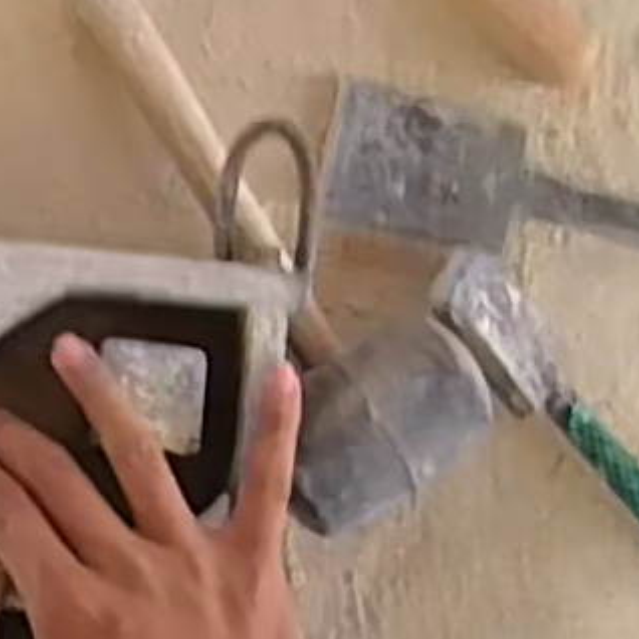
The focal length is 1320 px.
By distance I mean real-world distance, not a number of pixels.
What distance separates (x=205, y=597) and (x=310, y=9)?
0.32 metres

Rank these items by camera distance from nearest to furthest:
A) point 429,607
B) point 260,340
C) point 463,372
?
point 260,340 → point 463,372 → point 429,607

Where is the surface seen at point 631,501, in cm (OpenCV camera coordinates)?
(14.9, 8.7, 63.2)

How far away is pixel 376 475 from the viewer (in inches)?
22.01

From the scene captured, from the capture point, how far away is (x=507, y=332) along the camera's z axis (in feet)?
2.01

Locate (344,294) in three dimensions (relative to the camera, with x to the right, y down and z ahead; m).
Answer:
(0.012, -0.012, 0.640)

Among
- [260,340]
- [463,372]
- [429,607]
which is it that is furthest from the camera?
[429,607]

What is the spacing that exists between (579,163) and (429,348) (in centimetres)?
15.2

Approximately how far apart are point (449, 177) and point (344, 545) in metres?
0.18

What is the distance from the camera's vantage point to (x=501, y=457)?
630mm

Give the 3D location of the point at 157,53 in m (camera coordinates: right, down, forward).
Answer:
(-0.073, -0.119, 0.604)

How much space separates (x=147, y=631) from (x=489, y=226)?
0.30m

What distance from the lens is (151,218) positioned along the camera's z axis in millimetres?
620

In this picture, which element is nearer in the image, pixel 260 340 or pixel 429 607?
pixel 260 340

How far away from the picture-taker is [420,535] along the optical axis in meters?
0.62

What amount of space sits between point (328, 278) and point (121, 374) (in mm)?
183

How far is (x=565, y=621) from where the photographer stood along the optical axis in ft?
2.09

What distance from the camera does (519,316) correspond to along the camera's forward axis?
62.1 cm

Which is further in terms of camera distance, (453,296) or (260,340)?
(453,296)

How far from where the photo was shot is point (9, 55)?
2.036 ft

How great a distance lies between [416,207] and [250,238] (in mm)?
113

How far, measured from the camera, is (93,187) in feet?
2.04
